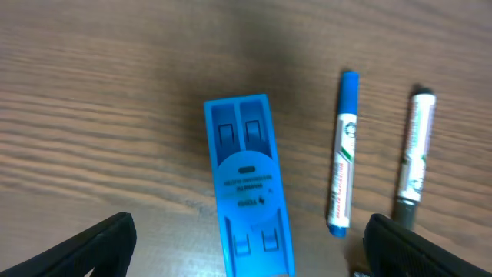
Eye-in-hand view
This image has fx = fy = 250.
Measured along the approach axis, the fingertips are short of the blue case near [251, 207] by 7.3 centimetres.
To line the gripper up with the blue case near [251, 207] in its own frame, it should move 0.4 centimetres right and 5.4 centimetres down.
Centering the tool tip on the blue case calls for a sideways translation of 0.4 centimetres right.
